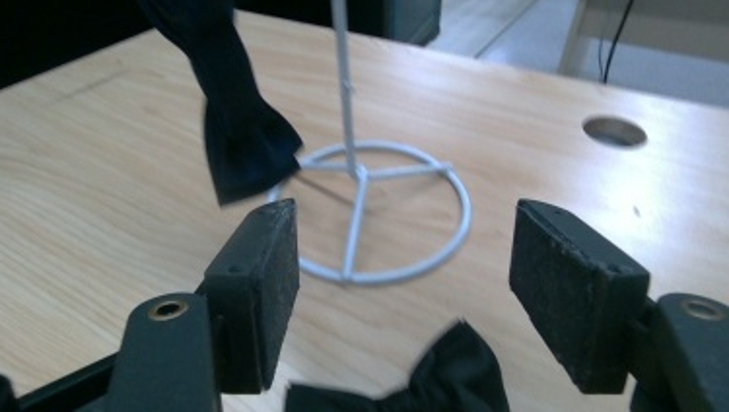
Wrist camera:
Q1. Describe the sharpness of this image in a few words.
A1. Slightly blurry and soft

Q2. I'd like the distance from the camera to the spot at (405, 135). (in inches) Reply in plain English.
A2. Close to 13.9 inches.

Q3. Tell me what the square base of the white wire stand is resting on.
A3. The base of the white wire stand is round, not square, and it rests on a light wood-grain surface.

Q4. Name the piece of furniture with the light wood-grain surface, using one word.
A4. Table

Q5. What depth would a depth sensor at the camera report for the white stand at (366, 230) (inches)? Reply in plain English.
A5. 10.7 inches.

